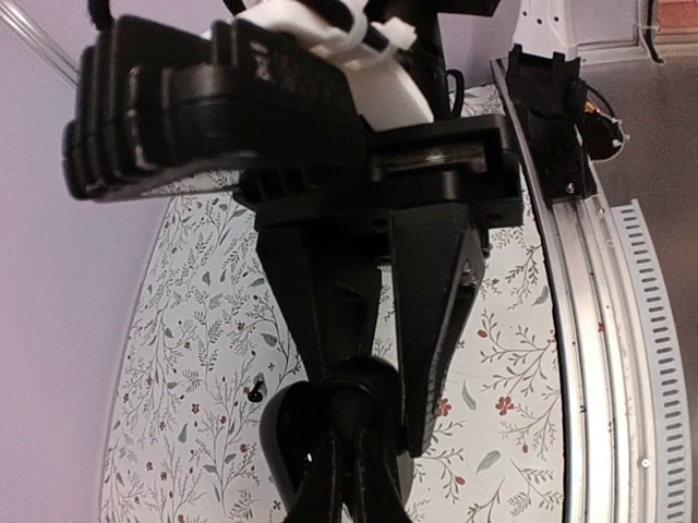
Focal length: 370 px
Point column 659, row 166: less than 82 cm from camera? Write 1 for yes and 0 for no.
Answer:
1
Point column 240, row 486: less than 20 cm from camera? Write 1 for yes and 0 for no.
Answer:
0
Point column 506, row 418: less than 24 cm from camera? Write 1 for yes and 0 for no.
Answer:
0
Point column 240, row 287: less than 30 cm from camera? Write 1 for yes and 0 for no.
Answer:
0
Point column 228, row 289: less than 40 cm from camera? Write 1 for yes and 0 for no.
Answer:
0
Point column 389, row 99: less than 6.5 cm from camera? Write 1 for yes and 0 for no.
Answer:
0
